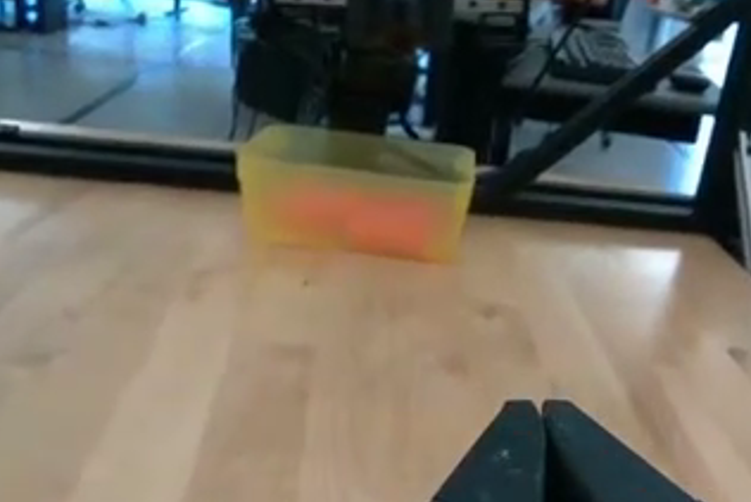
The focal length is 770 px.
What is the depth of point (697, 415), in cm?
44.7
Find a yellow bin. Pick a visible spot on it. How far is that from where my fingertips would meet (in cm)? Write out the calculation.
Where the fingertips would meet: at (534, 450), depth ≈ 11.0 cm
Yellow bin: at (348, 191), depth ≈ 56.5 cm
Ahead = object depth − fingertip depth = 56.5 − 11.0 = 45.5 cm
Right of the fingertips ≈ -9.4 cm
Down from the fingertips ≈ -11.0 cm
Straight-line distance = √(ahead² + right² + down²) = √(45.5² + (-9.4)² + (-11.0)²) = 47.7 cm
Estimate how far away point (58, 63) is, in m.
4.509
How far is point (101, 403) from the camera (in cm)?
38.4
